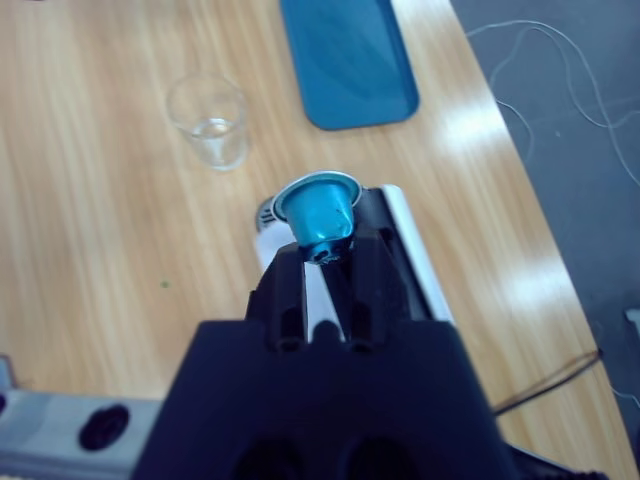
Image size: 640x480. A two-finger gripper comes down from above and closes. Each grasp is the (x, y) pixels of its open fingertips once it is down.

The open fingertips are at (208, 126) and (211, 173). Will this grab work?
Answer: Yes

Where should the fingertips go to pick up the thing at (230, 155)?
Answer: [[207, 130], [213, 169]]

